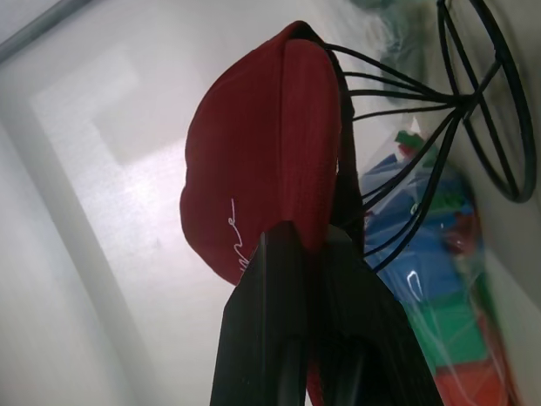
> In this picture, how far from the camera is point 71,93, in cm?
76.0
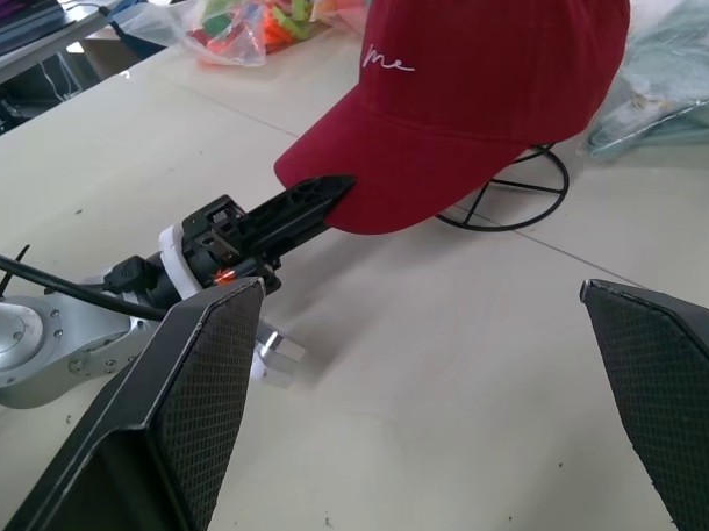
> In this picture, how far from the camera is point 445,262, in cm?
35.1
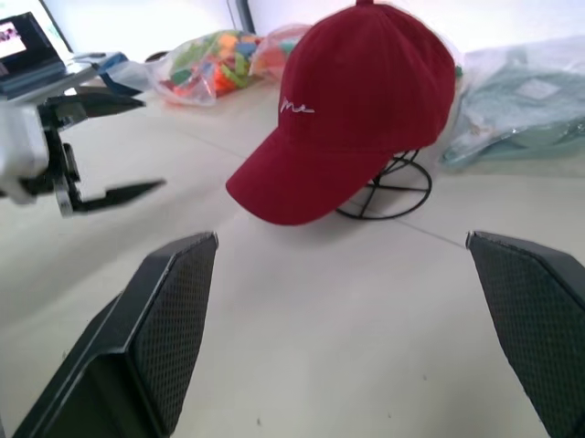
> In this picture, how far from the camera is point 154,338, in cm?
6.3
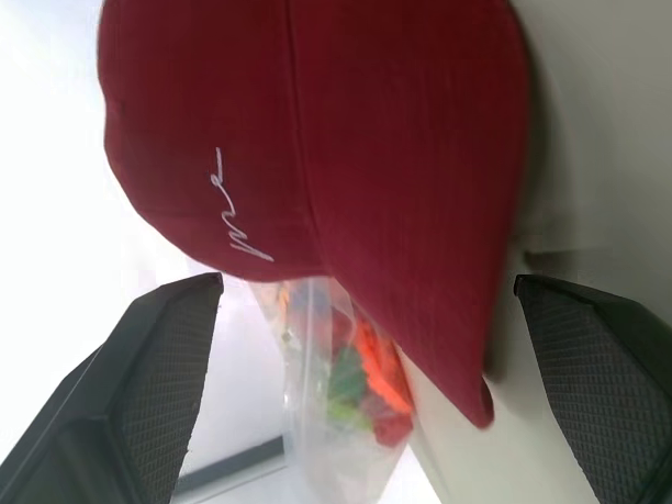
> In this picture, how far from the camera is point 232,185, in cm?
15.7
